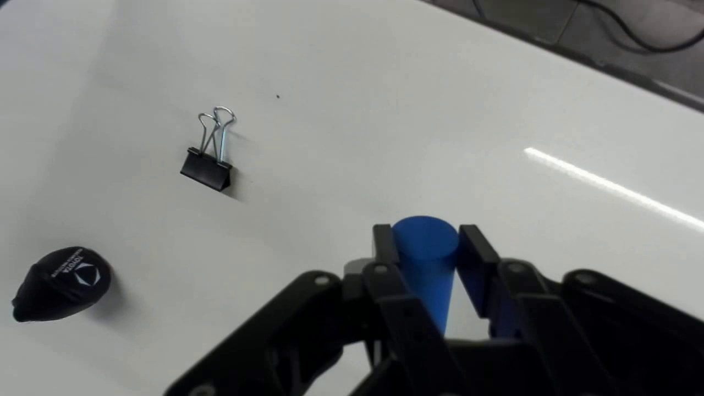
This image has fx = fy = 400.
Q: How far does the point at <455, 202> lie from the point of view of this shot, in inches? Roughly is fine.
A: Around 10 in.
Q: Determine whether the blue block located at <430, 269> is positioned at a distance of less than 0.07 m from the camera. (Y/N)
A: N.
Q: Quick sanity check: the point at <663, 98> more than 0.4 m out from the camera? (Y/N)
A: N.
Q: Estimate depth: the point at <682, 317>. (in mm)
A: Around 104 mm.
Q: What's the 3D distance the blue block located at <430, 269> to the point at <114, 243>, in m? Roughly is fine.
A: Around 0.31 m.
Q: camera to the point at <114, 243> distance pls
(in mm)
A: Around 357 mm.
